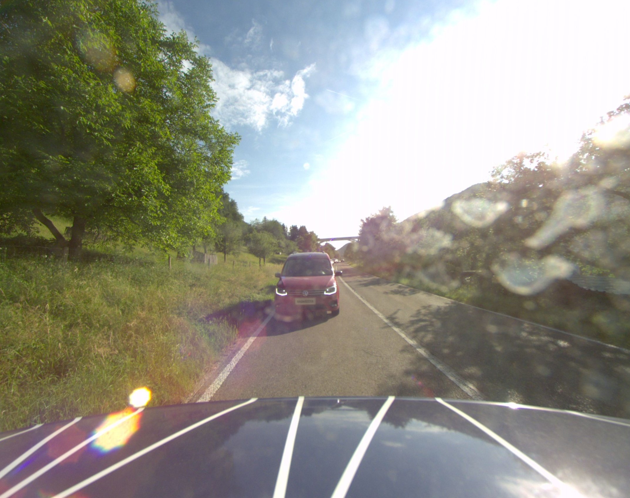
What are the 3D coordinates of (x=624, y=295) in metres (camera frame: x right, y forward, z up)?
(8.53, 7.78, -1.31)

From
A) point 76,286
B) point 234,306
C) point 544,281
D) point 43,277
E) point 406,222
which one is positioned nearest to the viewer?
point 43,277

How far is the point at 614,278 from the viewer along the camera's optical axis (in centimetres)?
1054

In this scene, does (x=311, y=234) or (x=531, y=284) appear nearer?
(x=531, y=284)

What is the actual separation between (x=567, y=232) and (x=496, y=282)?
8.57ft

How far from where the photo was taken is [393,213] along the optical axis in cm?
3943

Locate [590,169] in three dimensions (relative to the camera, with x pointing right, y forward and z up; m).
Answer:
(7.71, 8.06, 2.20)

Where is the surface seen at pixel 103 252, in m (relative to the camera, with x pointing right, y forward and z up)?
(-11.34, 13.70, -0.18)

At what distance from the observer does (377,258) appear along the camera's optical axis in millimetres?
30848

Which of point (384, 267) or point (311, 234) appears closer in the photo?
point (384, 267)

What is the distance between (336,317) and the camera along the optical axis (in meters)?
7.05

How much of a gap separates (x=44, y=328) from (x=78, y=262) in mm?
6107

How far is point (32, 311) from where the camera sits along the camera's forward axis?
184 inches

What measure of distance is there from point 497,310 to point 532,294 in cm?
354

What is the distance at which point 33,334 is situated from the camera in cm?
359

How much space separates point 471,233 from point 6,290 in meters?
13.5

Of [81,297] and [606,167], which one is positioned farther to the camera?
[606,167]

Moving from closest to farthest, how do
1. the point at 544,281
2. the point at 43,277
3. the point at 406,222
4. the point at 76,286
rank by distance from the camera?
the point at 43,277, the point at 76,286, the point at 544,281, the point at 406,222

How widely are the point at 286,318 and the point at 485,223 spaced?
8.59 metres

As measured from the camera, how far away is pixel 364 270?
3131 cm

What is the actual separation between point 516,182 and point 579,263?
3820 millimetres

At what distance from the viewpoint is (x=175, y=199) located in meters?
9.65

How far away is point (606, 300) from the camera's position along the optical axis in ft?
25.3
